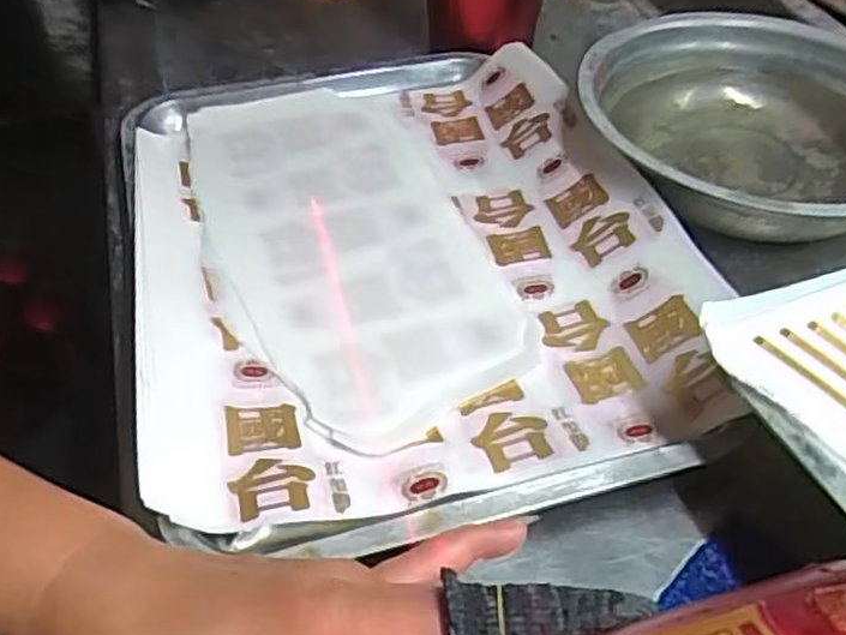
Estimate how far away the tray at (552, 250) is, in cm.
43.2
